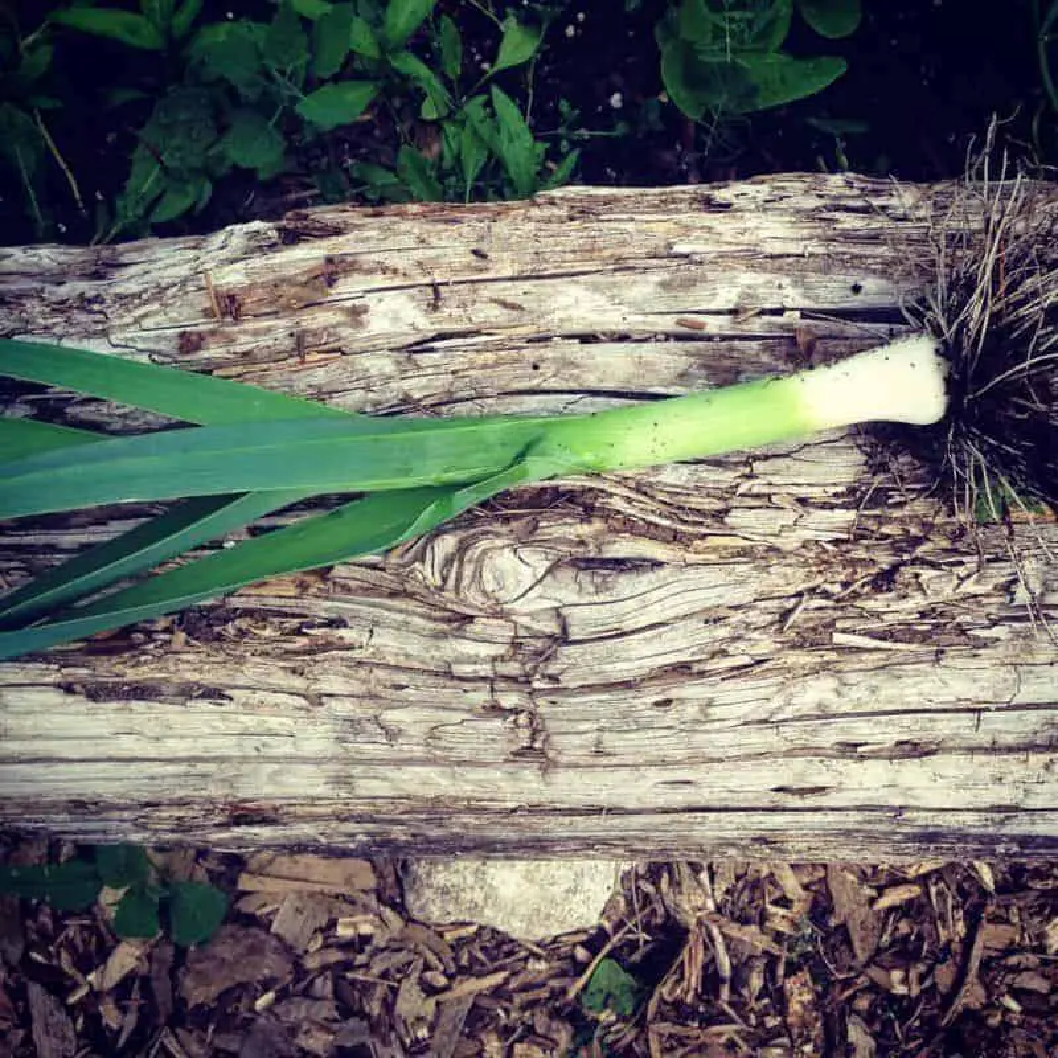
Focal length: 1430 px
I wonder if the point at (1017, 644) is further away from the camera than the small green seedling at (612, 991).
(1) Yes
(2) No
(2)
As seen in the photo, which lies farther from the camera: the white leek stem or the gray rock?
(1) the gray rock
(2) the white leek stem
(1)
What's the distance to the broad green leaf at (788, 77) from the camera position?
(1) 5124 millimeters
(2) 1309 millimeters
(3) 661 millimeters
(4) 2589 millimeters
(3)
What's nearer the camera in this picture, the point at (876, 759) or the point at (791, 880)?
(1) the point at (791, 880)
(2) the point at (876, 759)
(2)
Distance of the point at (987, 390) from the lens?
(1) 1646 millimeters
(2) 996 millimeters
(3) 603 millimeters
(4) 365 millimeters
(3)
